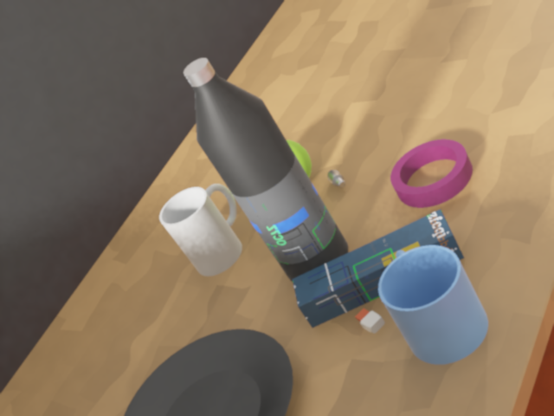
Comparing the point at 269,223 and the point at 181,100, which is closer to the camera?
the point at 269,223

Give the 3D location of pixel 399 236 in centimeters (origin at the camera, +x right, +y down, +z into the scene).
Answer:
(14.2, 3.3, 103.0)

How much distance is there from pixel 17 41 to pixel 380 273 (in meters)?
0.745

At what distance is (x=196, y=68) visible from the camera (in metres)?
0.960

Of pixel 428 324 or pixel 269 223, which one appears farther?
pixel 269 223

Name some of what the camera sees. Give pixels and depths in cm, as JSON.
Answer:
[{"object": "bottle", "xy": [263, 173], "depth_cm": 100.1}, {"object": "plug", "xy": [370, 321], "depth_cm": 99.2}]

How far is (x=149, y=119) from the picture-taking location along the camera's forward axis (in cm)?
163.3

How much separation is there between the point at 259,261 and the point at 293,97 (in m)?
0.382

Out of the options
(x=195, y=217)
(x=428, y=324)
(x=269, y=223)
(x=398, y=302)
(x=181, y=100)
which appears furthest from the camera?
(x=181, y=100)

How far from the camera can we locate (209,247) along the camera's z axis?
1183 millimetres

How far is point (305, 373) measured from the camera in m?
0.997

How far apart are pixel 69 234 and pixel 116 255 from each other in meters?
0.156

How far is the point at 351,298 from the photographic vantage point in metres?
1.026

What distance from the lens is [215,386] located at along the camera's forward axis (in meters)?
1.043

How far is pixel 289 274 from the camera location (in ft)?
3.639

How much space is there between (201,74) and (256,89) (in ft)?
1.977

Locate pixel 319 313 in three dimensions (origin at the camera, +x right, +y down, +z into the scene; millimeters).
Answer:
(50, 122, 1033)

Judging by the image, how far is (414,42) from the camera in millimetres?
1418
